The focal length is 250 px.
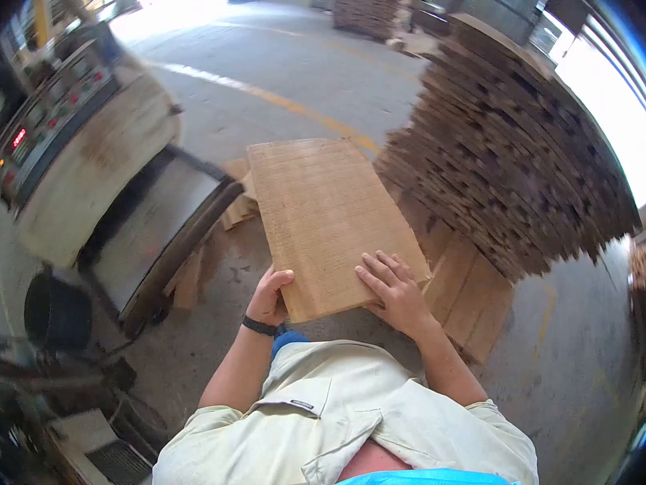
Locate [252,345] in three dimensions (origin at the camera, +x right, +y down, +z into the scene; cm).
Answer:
(-12.4, 18.2, 40.3)

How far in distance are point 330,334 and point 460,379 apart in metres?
1.242

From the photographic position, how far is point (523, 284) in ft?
5.413

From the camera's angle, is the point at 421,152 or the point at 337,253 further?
the point at 421,152

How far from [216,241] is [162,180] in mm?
798

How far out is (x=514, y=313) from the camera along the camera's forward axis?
156.9 centimetres

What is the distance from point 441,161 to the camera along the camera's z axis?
0.972 meters

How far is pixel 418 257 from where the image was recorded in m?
0.509

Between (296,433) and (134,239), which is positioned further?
(134,239)

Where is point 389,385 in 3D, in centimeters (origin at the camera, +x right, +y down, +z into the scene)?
(10.8, 22.4, 33.8)

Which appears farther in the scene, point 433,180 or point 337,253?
point 433,180

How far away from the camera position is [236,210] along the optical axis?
64.92 inches

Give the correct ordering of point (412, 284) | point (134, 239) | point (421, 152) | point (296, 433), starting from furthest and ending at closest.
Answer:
point (421, 152), point (134, 239), point (412, 284), point (296, 433)

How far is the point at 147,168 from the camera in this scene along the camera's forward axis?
0.839 metres

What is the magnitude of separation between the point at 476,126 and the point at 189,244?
1156 millimetres

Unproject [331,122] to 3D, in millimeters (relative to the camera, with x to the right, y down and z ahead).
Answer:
(76, -961, 1823)

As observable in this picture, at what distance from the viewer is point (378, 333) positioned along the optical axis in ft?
4.821

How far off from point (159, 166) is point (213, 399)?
3.070 ft

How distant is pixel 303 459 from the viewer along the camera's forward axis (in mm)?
169

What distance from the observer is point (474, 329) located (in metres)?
1.031

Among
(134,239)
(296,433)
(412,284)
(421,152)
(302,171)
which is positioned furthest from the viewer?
(421,152)

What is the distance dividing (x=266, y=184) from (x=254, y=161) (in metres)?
0.093

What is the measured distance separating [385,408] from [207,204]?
32.18 inches
